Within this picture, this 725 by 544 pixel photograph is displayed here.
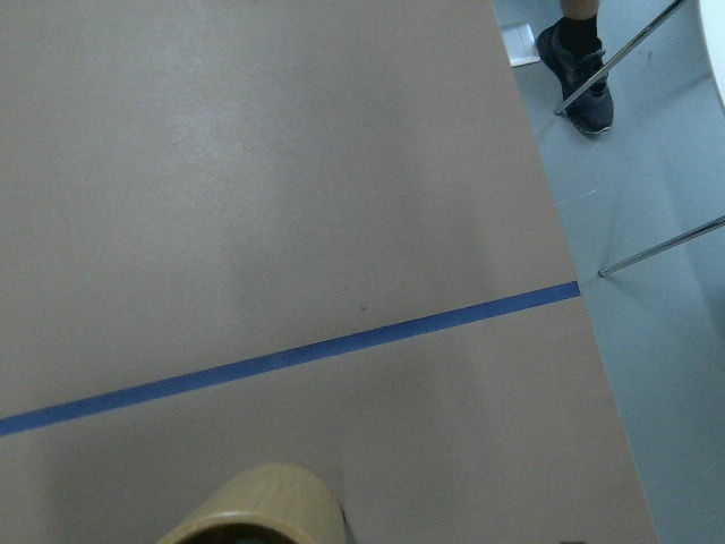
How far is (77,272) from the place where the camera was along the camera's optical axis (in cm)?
32.7

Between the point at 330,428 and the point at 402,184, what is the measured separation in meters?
0.167

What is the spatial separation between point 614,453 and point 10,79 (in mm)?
466

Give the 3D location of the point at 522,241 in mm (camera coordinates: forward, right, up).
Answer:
(356, 108, 19)

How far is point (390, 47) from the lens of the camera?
0.380 metres

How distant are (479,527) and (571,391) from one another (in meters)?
0.102

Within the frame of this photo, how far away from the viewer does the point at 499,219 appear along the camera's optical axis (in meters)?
0.358

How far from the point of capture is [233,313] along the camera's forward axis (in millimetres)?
330

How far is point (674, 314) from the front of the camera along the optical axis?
1238 mm

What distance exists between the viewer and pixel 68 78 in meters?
0.354

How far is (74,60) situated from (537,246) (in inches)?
13.43

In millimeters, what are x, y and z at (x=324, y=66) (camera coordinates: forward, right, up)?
(373, -28, 145)

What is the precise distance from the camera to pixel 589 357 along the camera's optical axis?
34.2cm

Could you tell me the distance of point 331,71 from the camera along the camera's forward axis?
1.221 ft

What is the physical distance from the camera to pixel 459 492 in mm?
318

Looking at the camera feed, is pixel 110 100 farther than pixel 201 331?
Yes

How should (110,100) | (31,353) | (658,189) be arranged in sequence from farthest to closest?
(658,189), (110,100), (31,353)

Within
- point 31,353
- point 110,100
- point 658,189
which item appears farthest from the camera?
point 658,189

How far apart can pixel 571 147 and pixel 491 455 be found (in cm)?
116.1

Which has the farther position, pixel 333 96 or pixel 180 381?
pixel 333 96

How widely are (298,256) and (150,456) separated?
0.148 metres

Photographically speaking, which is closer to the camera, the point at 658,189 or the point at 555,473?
the point at 555,473

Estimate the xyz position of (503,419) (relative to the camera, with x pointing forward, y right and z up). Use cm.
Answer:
(32.9, 8.8, -9.4)
